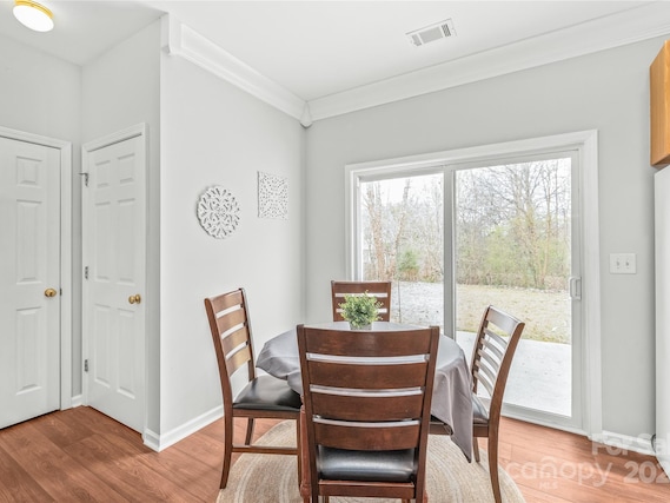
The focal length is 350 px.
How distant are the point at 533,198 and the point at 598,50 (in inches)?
38.8

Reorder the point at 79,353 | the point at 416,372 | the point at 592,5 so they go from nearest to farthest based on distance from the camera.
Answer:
1. the point at 416,372
2. the point at 592,5
3. the point at 79,353

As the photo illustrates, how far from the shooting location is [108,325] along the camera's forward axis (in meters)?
2.63

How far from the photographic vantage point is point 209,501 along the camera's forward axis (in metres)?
1.77

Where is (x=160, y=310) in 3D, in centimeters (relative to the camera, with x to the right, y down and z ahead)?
(-110, 37, 225)

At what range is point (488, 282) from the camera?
2.72 meters

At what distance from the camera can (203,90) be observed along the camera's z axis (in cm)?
252

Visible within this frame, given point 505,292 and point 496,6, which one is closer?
point 496,6

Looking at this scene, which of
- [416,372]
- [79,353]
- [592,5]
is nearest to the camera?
[416,372]

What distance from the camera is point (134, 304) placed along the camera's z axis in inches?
95.1

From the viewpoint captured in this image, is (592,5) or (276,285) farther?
(276,285)

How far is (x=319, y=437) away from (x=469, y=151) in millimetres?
2269

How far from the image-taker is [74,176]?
277cm

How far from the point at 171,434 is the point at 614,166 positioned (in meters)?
3.28

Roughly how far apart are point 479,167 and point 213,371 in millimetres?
2538

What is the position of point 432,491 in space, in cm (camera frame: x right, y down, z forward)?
(50, 123, 182)

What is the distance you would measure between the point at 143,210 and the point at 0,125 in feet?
3.77

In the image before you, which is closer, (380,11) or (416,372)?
(416,372)

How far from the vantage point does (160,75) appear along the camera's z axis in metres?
2.24

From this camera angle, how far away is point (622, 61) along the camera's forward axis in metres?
2.20

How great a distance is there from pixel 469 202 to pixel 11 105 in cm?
336

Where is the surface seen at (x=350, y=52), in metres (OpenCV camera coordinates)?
(0.11, -1.47, 2.62)

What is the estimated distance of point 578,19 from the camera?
222 cm
